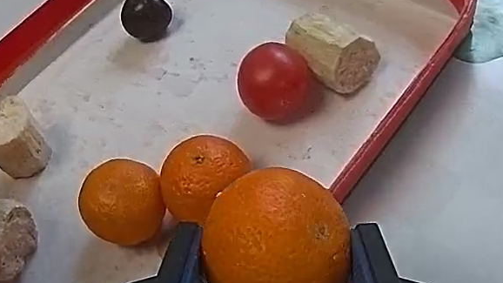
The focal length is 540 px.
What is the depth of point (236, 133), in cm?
23.6
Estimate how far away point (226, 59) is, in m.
0.27
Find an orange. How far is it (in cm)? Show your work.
Position in the image: (276, 245)
Opposite edges: (202, 248), (348, 248)
Size in pixels = 348 - 202 = 146 px
Actual size ~ 3.1 cm
Depth = focal length * actual size / size in pixels = 540 * 3.1 / 146 = 11.5 cm
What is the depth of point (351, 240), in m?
0.11
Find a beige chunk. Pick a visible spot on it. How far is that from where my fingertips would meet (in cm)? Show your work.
Where the fingertips would meet: at (277, 248), depth ~ 12.9 cm
Beige chunk: at (344, 60), depth ~ 22.3 cm
Ahead = object depth - fingertip depth = 22.3 - 12.9 = 9.4 cm
Right of the fingertips ~ 2.9 cm
Down from the fingertips ~ -5.3 cm
Total distance = sqrt(ahead**2 + right**2 + down**2) = sqrt(9.4**2 + 2.9**2 + (-5.3)**2) = 11.2 cm
